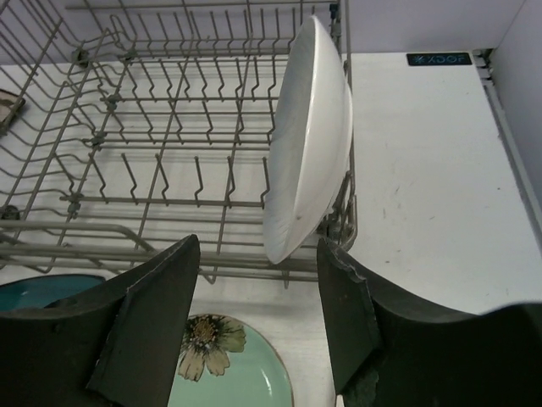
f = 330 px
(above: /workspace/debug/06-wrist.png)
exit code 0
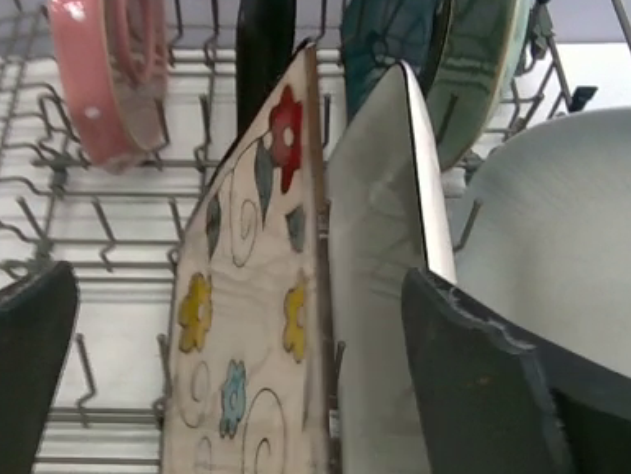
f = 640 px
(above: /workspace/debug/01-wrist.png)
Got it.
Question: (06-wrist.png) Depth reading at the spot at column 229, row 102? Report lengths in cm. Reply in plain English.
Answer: The spot at column 229, row 102 sits about 55.1 cm away.

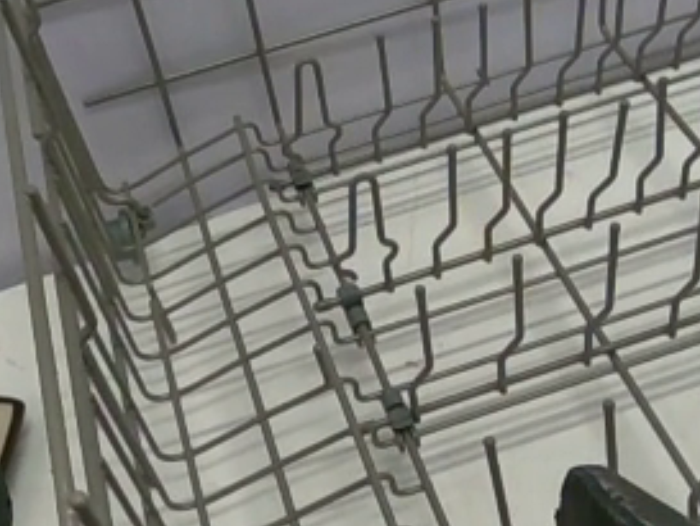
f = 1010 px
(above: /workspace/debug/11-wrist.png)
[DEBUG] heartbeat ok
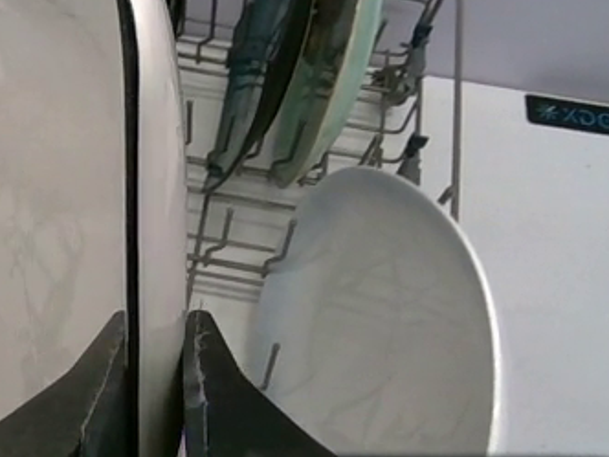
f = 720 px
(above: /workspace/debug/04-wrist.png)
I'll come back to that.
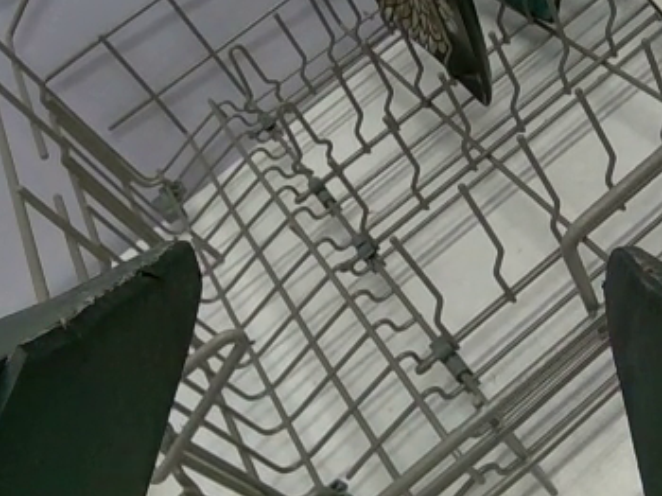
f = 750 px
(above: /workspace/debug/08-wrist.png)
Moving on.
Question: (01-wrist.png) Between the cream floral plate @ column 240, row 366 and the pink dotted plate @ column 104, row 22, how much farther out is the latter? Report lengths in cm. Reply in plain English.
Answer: The gap is 5.3 cm.

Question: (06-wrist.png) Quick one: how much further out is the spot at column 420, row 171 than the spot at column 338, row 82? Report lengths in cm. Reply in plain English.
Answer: 29.4 cm behind.

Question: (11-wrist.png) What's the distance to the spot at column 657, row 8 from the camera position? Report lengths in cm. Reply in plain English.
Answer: Close to 66.8 cm.

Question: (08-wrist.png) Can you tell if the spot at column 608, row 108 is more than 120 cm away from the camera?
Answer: No.

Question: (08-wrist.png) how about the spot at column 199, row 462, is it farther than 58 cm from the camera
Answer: No.

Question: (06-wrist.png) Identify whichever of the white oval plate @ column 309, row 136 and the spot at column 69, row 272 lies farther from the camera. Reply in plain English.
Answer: Farther: the spot at column 69, row 272

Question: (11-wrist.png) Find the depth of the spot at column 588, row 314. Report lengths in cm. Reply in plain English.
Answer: 51.6 cm or so.

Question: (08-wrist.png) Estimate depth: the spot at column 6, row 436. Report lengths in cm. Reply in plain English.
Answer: About 9.1 cm.

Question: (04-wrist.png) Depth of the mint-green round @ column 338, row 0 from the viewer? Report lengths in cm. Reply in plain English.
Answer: Estimated at 45.6 cm.

